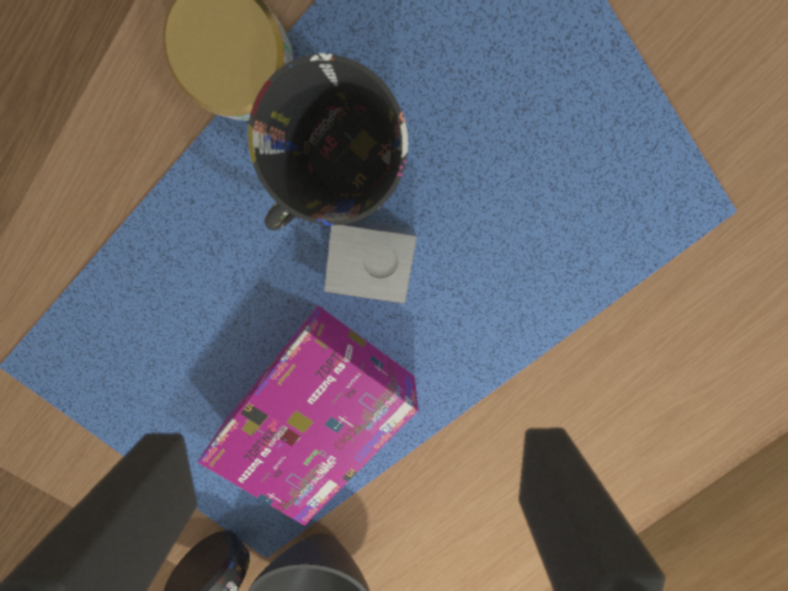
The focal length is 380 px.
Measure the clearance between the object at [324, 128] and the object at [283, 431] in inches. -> 3.3 inches
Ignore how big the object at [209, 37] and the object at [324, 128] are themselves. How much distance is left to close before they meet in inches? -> 1.0 inches
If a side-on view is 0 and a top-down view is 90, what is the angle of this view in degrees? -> 71°
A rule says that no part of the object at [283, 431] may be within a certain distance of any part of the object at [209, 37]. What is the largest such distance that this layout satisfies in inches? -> 6.5 inches
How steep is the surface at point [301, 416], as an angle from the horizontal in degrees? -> 0°
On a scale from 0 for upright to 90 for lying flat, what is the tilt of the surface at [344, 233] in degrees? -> 89°
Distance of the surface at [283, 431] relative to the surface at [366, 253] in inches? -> 6.9 inches
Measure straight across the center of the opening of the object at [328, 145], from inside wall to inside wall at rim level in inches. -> 3.3 inches
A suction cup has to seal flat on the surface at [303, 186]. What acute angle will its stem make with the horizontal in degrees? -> 5°
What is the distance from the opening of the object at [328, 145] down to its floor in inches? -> 4.3 inches
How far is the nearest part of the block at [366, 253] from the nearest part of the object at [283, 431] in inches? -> 1.2 inches
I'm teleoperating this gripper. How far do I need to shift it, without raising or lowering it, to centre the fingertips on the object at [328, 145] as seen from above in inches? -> 3.4 inches
